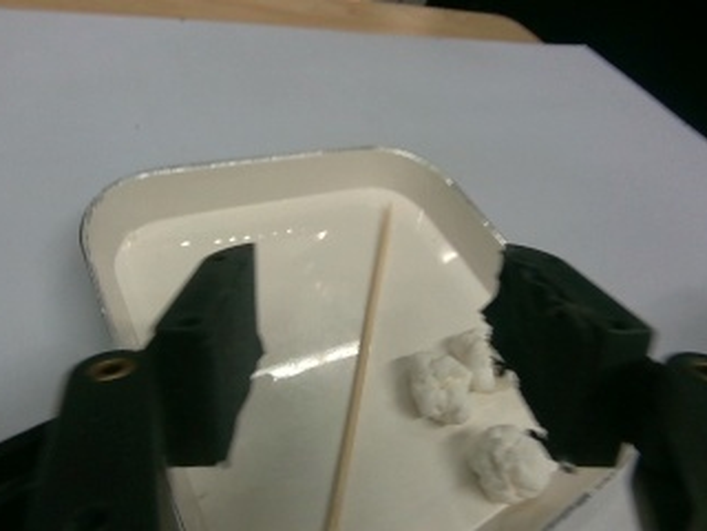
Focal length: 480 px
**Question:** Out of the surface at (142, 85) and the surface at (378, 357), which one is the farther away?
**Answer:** the surface at (142, 85)

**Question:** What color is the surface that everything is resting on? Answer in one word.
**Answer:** White

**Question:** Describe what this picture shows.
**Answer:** Dark gripper fingers are positioned over a shallow white tray holding a thin wooden stick and a few lumpy white clumps.

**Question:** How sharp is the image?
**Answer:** The image is somewhat soft and blurry.

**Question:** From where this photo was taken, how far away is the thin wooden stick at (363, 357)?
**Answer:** 163 mm

